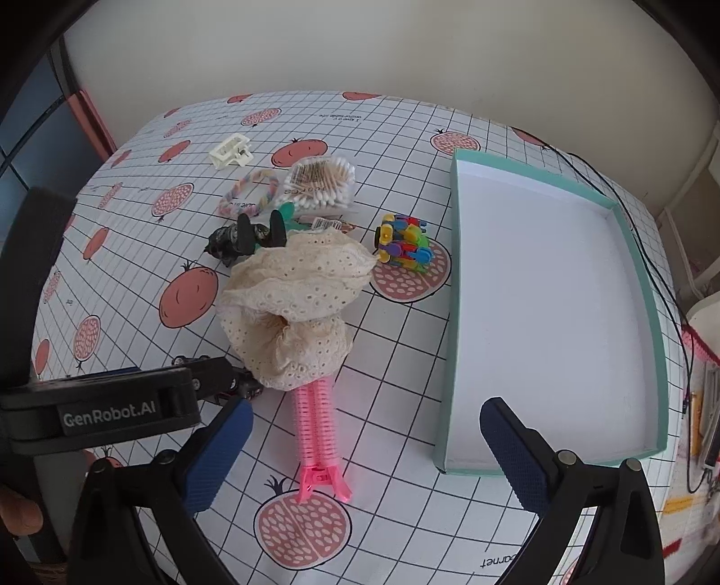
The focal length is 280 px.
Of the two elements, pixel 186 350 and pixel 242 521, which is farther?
pixel 186 350

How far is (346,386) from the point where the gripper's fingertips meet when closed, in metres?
0.056

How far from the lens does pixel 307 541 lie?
0.452ft

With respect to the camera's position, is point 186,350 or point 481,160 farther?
point 481,160

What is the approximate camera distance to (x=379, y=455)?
0.163 metres

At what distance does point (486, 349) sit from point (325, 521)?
0.164m

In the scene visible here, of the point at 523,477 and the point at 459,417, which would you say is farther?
the point at 459,417

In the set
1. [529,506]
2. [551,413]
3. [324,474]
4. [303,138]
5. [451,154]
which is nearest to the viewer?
[529,506]

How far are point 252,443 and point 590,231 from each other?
0.387 m

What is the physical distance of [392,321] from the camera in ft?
0.656

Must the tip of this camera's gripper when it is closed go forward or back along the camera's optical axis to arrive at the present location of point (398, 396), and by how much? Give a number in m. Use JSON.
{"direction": "forward", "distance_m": 0.049}

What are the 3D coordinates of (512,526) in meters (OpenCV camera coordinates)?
(0.104, 0.148, 0.133)

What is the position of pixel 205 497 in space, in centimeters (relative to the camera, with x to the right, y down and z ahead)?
(-5.0, 5.6, 6.2)

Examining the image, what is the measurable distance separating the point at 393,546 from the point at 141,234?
421mm

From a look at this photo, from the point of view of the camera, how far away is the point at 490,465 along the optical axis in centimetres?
15.2

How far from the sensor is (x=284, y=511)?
0.483ft

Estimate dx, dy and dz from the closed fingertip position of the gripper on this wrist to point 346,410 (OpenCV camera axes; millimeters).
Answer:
(-13, 24, 47)

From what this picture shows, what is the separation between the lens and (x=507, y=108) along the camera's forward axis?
339 mm

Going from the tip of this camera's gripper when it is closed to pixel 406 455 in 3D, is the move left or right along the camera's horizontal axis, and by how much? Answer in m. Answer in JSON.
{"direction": "right", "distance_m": 0.026}

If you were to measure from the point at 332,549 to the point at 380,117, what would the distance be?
48.7 centimetres

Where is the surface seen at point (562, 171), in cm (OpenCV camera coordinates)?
(28.0, -20.9, 27.8)

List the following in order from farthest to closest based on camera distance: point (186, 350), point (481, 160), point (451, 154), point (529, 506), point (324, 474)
point (451, 154)
point (481, 160)
point (186, 350)
point (324, 474)
point (529, 506)

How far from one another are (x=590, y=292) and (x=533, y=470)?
0.729 ft

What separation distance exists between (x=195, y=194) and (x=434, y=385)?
0.344 m

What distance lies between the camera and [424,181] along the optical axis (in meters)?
0.260

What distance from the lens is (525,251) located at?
0.216 m

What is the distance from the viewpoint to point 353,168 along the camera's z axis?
249 mm
